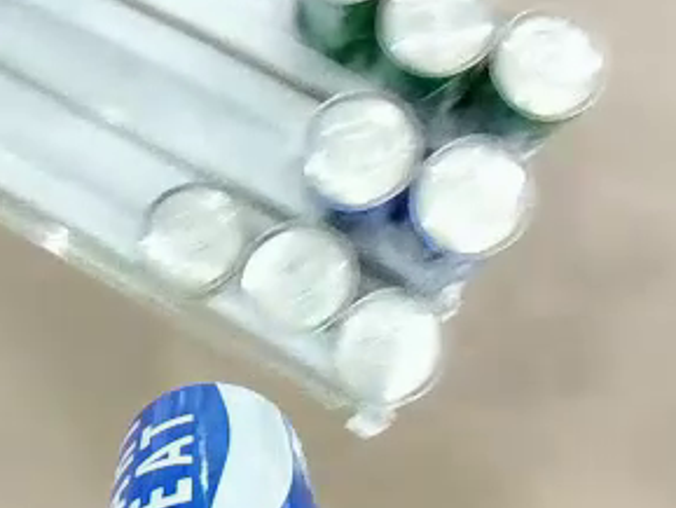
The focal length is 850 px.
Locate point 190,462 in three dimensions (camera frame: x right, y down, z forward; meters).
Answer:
(-0.029, 0.041, 0.159)

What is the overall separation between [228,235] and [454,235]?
0.104 meters

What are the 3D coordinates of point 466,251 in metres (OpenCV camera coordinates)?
(0.056, -0.002, 0.366)

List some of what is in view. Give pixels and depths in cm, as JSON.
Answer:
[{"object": "dispenser", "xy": [83, 33], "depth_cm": 51.4}]

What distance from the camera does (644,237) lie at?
19.99 inches

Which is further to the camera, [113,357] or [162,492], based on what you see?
[113,357]

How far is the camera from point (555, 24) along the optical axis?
0.373 metres

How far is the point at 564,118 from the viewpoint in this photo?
0.371m

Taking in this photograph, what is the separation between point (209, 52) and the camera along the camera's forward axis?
0.512m

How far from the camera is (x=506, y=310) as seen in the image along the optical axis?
0.506 metres

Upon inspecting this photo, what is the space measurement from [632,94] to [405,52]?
0.211 meters

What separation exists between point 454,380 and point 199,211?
0.662ft

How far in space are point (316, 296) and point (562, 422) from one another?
207 mm

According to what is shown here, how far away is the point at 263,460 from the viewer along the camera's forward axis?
0.536 feet

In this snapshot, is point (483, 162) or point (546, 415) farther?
point (546, 415)

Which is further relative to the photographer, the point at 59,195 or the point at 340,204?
the point at 59,195

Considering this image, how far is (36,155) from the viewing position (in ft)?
1.674

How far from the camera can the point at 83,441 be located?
0.502m
